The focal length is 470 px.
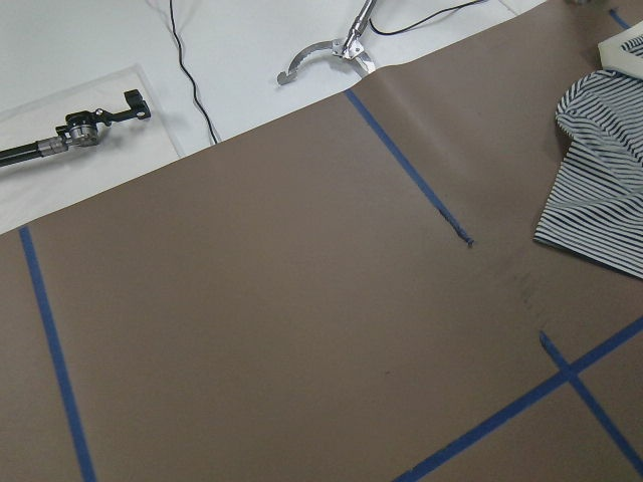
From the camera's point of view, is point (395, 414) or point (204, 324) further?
point (204, 324)

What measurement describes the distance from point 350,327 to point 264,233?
0.136 meters

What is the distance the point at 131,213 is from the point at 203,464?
0.271 m

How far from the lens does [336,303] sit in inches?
18.08

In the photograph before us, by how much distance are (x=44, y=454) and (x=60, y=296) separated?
0.146 meters

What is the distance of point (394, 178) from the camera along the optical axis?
1.729 feet

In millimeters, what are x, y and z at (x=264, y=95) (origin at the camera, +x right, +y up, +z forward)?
(-89, 231, 729)

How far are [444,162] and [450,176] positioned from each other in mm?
20

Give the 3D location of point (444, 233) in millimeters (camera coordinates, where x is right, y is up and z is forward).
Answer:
(129, 11, 494)

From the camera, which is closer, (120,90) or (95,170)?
(95,170)

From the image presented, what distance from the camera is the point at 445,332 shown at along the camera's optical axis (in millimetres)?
444

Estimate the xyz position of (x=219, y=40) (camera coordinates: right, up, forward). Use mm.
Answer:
(-173, 343, 787)

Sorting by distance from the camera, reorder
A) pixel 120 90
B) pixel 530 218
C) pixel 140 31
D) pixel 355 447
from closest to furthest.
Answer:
pixel 355 447 < pixel 530 218 < pixel 120 90 < pixel 140 31

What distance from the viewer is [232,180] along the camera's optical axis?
529 millimetres

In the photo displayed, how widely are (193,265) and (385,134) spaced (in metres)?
0.269

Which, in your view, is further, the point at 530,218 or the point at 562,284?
the point at 530,218

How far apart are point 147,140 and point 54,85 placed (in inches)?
7.92

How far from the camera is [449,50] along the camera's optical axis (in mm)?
622

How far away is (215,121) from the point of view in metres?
0.705

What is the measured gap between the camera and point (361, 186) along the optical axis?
0.523m

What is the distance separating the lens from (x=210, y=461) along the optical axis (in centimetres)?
39.5

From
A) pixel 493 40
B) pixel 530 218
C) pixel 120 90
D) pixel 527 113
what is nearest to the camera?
pixel 530 218

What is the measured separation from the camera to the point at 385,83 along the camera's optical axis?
0.592 m
